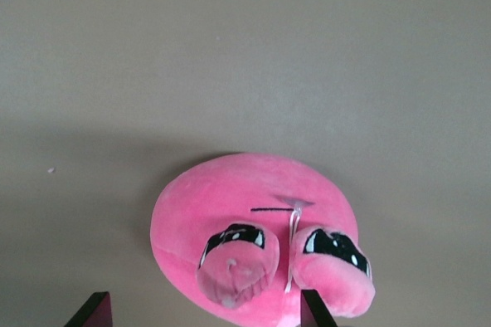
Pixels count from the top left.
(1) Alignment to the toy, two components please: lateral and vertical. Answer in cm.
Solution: right: 2.7 centimetres / up: 2.3 centimetres
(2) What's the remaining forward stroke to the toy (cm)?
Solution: 4.5 centimetres
